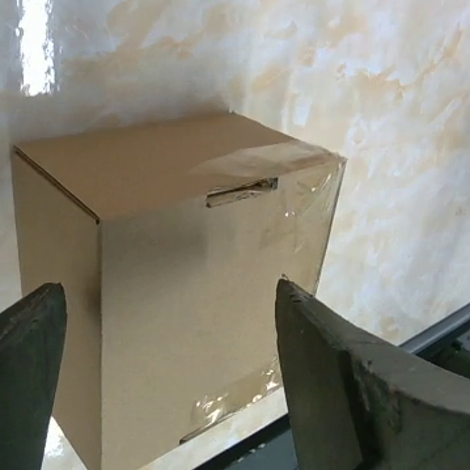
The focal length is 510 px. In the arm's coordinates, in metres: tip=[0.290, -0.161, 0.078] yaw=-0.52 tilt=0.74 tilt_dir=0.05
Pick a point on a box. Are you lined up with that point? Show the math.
Box: at (168, 225)
Spot straight below the gripper: (158, 287)
Error right in the image: about 0.004 m
Error up in the image: about 0.019 m
Image right, in the arm's axes = (cos(yaw), sin(yaw)) = (cos(-0.52), sin(-0.52)) = (0.868, -0.497)
Image up, in the arm's axes = (-sin(yaw), cos(yaw)) = (0.497, 0.868)
Move = error right * image right + error up * image up = 0.004 * (0.868, -0.497) + 0.019 * (0.497, 0.868) = (0.013, 0.015) m
Goal = tip + move = (0.290, -0.161) + (0.013, 0.015) = (0.303, -0.146) m
Length of the move = sqrt(0.013^2 + 0.015^2) = 0.01985 m
Lined up (within 0.02 m)? 0.01985 < 0.02, so yes
